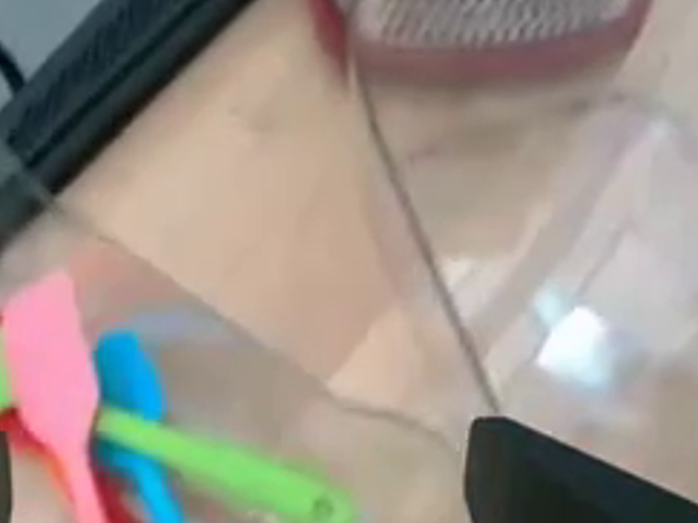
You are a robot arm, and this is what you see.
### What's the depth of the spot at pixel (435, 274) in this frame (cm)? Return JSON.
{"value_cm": 41.8}

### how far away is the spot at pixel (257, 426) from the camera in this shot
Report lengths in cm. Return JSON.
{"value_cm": 38.0}

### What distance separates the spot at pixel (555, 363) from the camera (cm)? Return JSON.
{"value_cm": 39.8}

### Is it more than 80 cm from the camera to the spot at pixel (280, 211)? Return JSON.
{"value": false}

